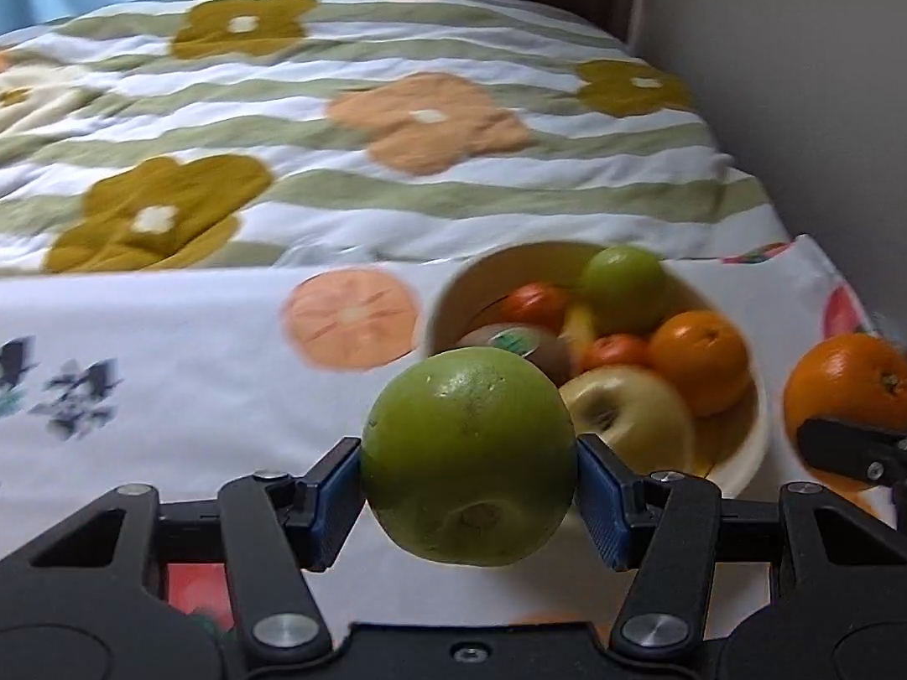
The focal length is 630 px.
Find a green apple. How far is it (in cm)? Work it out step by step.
Location: (622, 288)
Endpoints: (579, 276), (661, 300)
Apparent span = √((661 − 579)² + (300 − 276)²) = 85 px
Real span ≈ 4.9 cm
Depth = focal length × real span / apparent span = 630 × 4.9 / 85 = 36.3 cm
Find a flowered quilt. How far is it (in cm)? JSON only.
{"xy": [281, 131], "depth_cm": 79.1}
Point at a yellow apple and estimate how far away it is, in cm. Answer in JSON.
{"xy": [629, 413], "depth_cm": 25.2}
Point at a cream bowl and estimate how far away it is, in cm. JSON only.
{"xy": [742, 449], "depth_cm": 30.3}
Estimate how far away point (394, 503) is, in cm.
12.5
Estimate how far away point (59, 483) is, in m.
0.257
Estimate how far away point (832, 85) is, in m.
0.845
